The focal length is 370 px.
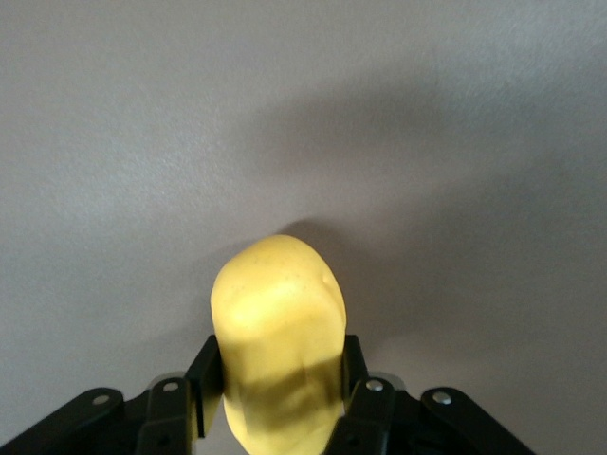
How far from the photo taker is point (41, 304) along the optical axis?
0.177 m

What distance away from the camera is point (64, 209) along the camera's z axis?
0.170 meters

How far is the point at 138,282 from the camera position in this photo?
171 mm

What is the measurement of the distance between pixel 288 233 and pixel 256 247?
0.023 metres

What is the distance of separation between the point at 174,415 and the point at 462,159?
14.0 cm

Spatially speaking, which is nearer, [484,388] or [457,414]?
[457,414]

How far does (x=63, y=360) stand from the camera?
0.596 ft

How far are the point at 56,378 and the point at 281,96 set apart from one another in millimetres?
177

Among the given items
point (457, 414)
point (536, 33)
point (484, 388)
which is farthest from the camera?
point (484, 388)

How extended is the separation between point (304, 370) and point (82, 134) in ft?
0.462

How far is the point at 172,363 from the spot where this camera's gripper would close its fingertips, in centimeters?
5.8

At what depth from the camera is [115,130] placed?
0.533ft

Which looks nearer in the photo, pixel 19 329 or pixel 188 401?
pixel 188 401

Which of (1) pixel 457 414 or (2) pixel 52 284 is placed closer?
(1) pixel 457 414

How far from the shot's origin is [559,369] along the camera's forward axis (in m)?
0.170

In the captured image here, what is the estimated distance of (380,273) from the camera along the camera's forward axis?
0.166 m

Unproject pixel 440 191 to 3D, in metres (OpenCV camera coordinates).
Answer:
(0.057, -0.017, 0.157)

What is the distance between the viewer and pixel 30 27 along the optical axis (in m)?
0.156

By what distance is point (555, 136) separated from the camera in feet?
0.492

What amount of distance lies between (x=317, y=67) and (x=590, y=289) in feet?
0.504

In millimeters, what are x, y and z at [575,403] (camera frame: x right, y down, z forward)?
(127, 81, 173)

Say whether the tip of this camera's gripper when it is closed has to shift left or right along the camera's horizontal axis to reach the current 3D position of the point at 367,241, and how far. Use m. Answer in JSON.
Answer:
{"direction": "right", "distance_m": 0.037}

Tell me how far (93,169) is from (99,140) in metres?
0.013

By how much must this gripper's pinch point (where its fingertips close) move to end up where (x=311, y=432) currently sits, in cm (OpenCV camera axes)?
(1.2, 1.3, -2.8)

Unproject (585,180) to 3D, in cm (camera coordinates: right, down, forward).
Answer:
(11.7, -2.1, 15.3)

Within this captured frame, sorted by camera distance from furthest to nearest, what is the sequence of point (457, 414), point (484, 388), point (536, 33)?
1. point (484, 388)
2. point (536, 33)
3. point (457, 414)

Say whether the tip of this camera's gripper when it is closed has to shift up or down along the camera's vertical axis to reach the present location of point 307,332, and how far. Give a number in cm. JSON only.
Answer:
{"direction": "up", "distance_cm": 2.6}
